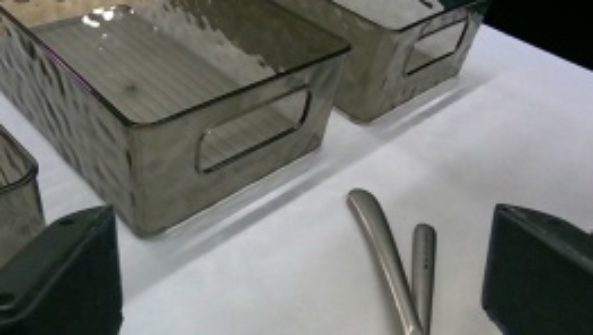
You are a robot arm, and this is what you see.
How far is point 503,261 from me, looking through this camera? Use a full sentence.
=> Seen from the camera, point 503,261 lies at a depth of 8.9 centimeters.
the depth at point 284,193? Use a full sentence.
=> Along the camera's viewing axis, point 284,193 is 30.6 centimeters out.
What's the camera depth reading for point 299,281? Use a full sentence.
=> The depth of point 299,281 is 25.6 centimeters.
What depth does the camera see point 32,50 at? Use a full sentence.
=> The distance between the camera and point 32,50 comes out to 26.1 centimeters.
